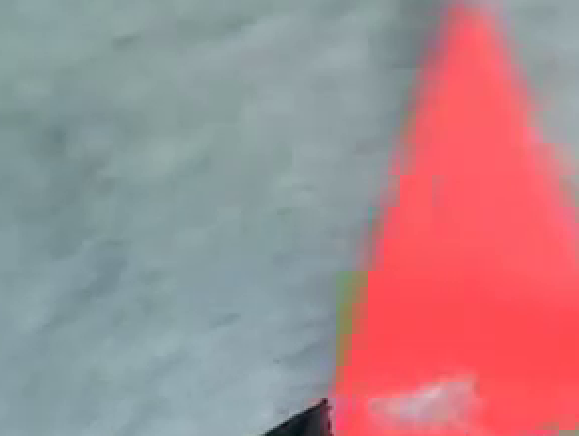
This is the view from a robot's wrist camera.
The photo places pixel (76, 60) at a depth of 0.14m.
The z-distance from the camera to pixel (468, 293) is 0.14m.
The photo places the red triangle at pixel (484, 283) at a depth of 0.14m.
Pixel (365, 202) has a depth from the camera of 0.14m.
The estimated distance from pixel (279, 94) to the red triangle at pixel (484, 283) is 0.04m.
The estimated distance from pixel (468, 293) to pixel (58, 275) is 0.07m.
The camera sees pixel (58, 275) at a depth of 0.15m.
